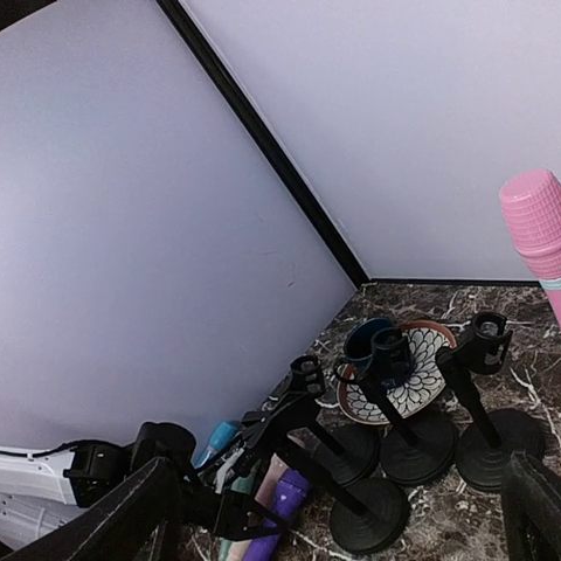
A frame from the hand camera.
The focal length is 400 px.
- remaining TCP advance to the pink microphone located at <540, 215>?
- 5.3 inches.
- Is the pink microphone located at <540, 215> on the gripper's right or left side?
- Right.
